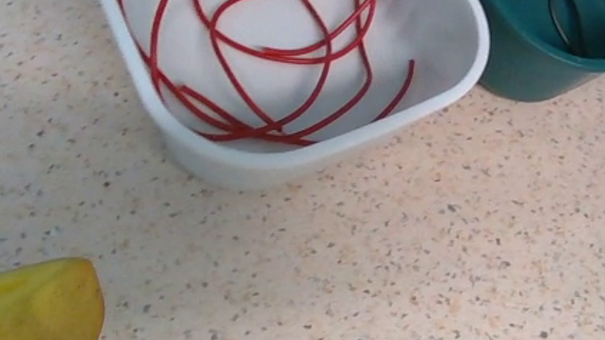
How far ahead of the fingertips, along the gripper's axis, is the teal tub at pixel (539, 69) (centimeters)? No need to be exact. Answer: 19 cm
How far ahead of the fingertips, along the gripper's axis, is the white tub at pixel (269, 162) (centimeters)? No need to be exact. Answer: 10 cm
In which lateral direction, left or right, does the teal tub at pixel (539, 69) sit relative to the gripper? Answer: Right
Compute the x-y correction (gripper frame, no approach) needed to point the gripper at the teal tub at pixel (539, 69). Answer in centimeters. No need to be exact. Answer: Right 8 cm, then down 5 cm
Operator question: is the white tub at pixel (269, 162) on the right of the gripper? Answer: No
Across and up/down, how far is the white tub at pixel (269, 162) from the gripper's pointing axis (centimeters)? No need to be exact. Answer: Left 4 cm, then down 4 cm
